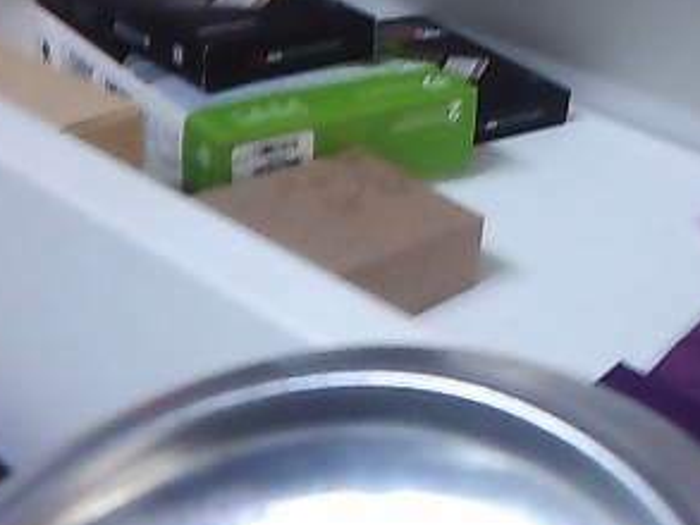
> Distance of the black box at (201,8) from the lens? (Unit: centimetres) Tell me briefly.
Maybe 51.8 cm.
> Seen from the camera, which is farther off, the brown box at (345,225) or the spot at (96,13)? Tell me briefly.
My answer is the spot at (96,13).
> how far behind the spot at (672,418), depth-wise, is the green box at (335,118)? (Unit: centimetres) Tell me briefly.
Roughly 9.9 cm.
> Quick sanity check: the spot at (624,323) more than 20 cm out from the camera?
yes
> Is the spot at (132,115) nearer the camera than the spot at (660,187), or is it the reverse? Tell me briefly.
The closer one is the spot at (132,115).
